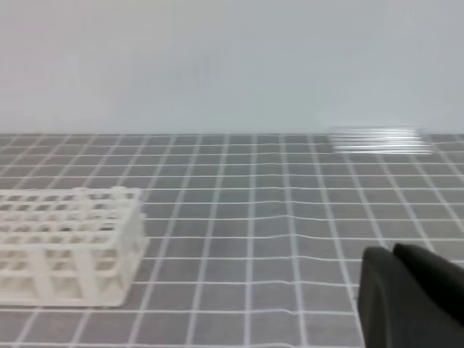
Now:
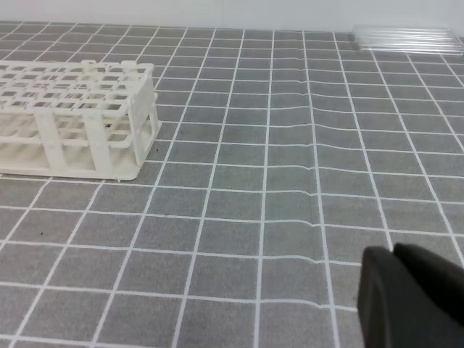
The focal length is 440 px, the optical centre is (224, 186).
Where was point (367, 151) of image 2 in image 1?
[344, 260]
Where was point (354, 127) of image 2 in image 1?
[332, 236]
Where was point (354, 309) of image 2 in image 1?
out of view
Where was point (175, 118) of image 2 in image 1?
[162, 232]
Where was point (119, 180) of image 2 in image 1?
[105, 307]
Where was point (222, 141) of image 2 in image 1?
[206, 257]
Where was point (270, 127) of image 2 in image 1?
[253, 238]
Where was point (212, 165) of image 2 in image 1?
[196, 284]
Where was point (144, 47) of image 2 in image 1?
[133, 157]
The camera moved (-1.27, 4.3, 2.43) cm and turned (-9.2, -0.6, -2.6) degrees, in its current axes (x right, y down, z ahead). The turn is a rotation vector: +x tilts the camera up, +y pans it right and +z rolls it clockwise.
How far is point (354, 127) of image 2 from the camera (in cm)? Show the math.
Match in image 1: (332, 236)
Lens distortion: small
Without the rotation = (332, 236) rotated by (9.2, 0.6, 2.6) degrees = (335, 170)
Shift in y = 170 − 127 = 43 px
Pixels from centre = 170 − 186 = -16 px
Depth = (focal length × move down − pixels from centre × move ahead) ÷ shift = (440 × 4.3 − (-16) × 2.43) ÷ 43 = (1892 − (-38.88)) ÷ 43 = 1930.88 ÷ 43 = 44.9 cm
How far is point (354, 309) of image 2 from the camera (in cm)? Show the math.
Match in image 1: out of view, so can't triangulate
Estimated depth ≈ 27.5 cm
